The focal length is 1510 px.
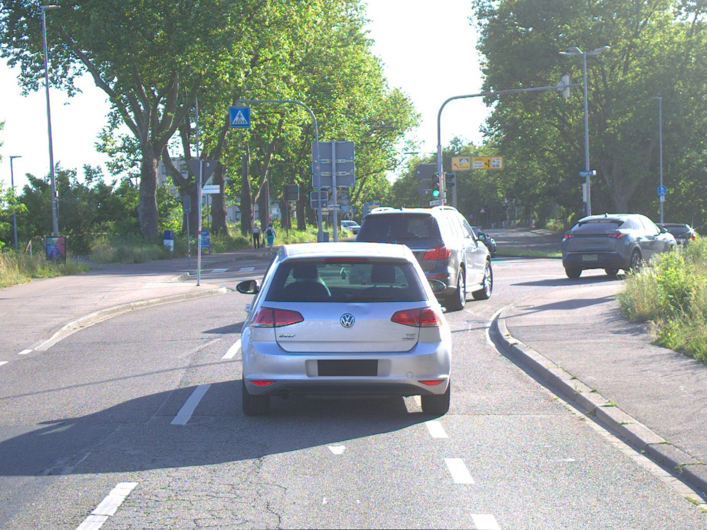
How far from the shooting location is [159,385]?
601 inches

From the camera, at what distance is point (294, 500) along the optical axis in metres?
8.73

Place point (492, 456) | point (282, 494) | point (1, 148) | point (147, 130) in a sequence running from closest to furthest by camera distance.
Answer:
point (282, 494), point (492, 456), point (1, 148), point (147, 130)

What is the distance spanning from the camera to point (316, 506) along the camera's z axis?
28.1ft

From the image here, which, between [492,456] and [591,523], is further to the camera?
[492,456]

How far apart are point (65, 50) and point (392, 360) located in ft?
215

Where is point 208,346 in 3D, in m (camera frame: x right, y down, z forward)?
(-1.94, 1.08, 20.23)

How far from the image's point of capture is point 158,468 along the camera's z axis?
10.0m

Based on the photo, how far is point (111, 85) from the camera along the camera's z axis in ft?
243

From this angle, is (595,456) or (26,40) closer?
(595,456)

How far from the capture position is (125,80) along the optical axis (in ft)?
249

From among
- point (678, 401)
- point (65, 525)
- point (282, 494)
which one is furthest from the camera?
point (678, 401)

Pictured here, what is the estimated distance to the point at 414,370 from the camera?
1176 cm

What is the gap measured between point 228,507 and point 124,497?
0.65 metres

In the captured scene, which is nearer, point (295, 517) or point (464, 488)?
point (295, 517)

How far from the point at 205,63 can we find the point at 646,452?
55.8m

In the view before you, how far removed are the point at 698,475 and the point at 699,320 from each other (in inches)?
318

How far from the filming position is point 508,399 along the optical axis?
14070mm

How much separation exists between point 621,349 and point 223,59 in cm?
4927

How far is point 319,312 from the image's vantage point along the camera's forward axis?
11857 millimetres

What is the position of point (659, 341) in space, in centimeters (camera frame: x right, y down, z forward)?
(389, 97, 1927)

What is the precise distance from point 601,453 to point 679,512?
2.20m

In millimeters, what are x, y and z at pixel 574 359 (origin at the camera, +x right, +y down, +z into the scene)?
(2462, 1052, 16906)
